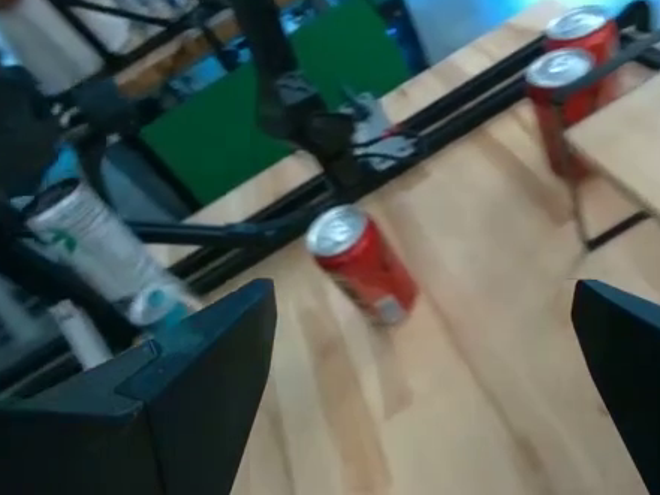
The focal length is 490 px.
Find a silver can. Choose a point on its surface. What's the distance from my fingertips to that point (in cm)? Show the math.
Where the fingertips would meet: at (438, 306), depth ≈ 10.9 cm
Silver can: at (72, 220), depth ≈ 41.2 cm
Ahead = object depth − fingertip depth = 41.2 − 10.9 = 30.3 cm
Right of the fingertips ≈ -28.1 cm
Down from the fingertips ≈ -2.0 cm
Total distance = √(ahead² + right² + down²) = √(30.3² + (-28.1)² + (-2.0)²) = 41.4 cm
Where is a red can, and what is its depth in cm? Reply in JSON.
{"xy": [584, 30], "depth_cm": 45.8}
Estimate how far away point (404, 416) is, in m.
0.42
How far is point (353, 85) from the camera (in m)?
1.60
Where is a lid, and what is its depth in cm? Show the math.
Pixel: (338, 226)
Edge pixels: (308, 249), (363, 212)
Span in pixels = √((363 − 308)² + (249 − 212)²) = 66 px
Actual span ≈ 5.7 cm
Distance from the camera = focal length × actual span / span in pixels = 490 × 5.7 / 66 = 42.3 cm
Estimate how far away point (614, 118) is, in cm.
34.0
